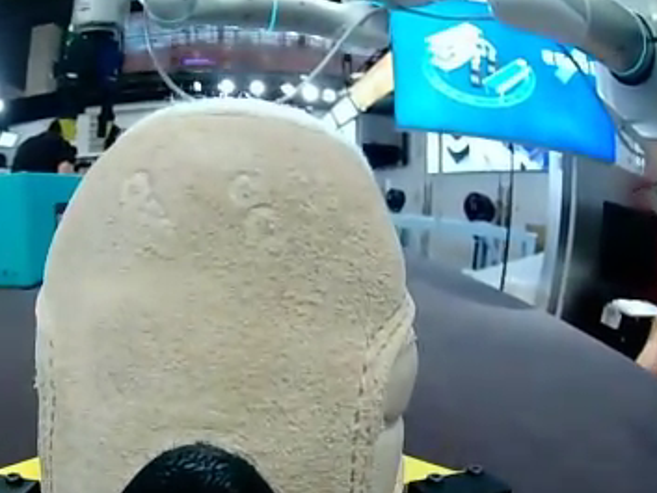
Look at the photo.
Depth of the spot at pixel [399, 302] from the viewer? Tell me briefly.
=> Estimated at 0.068 metres.
Depth to the spot at pixel [348, 287], please. Tell me briefly.
=> I'd say 0.063 metres.
Of the spot at pixel [60, 332] and the spot at pixel [120, 8], which sits deeper in the scene? Tell me briefly.
=> The farther one is the spot at pixel [120, 8].
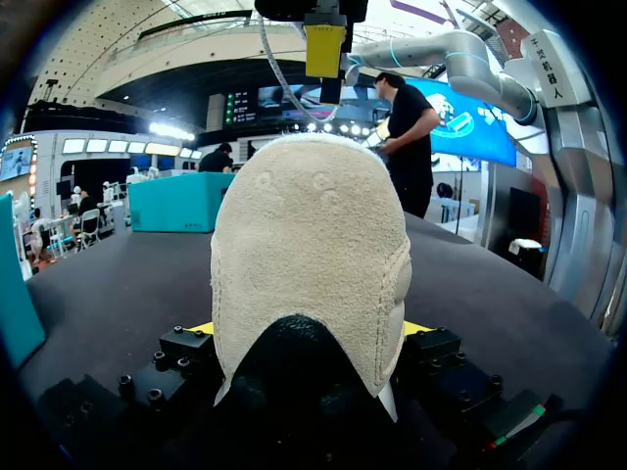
Depth of the spot at pixel [456, 171] from the viewer? Tell me briefly.
=> Estimated at 2.992 metres.
Depth to the spot at pixel [167, 266], please. Tell me briefly.
=> I'd say 0.248 metres.
Of the spot at pixel [389, 342] and the spot at pixel [176, 186], which sits deeper in the scene? Tell me briefly.
=> The farther one is the spot at pixel [176, 186].
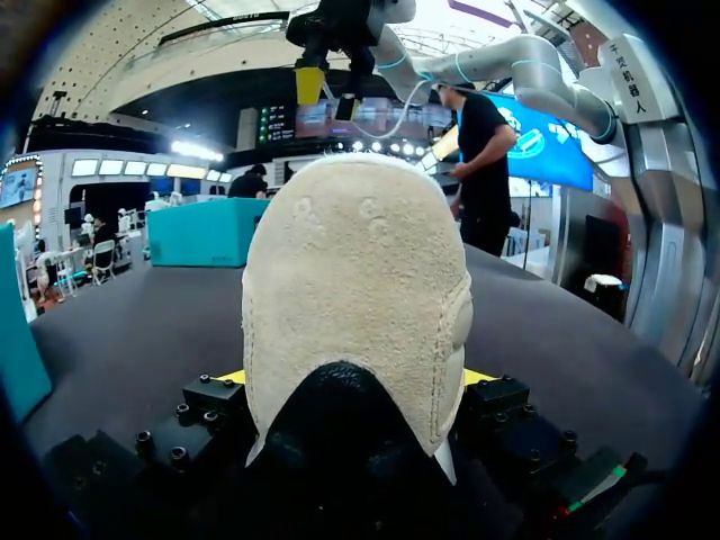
Depth of the spot at pixel [421, 131] from the viewer? Tell me briefly.
=> Estimated at 4.750 metres.
Depth to the spot at pixel [178, 178], please. Tell me briefly.
=> I'd say 4.376 metres.
Of the spot at pixel [386, 457] and the spot at pixel [172, 203], which sits deeper in the scene? Tell me briefly.
=> The farther one is the spot at pixel [172, 203].
